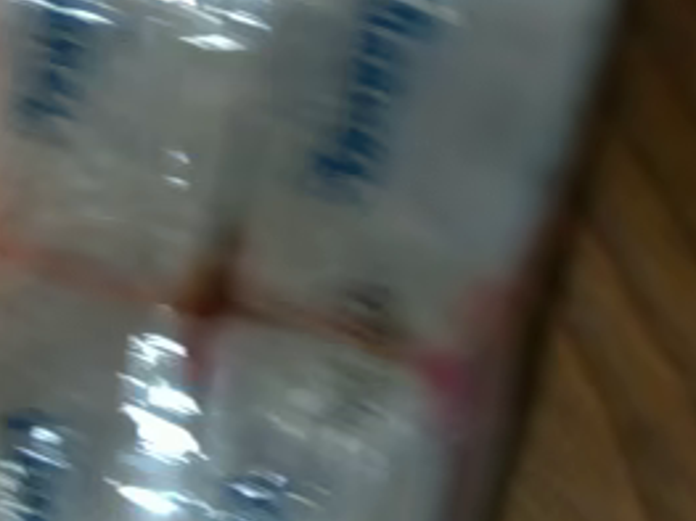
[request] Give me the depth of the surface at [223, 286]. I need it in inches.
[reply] 6.4 in.
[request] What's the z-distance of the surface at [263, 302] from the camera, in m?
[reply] 0.165 m.
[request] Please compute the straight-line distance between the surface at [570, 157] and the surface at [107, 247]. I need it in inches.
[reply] 3.4 in.
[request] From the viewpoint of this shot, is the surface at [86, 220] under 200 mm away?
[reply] Yes.
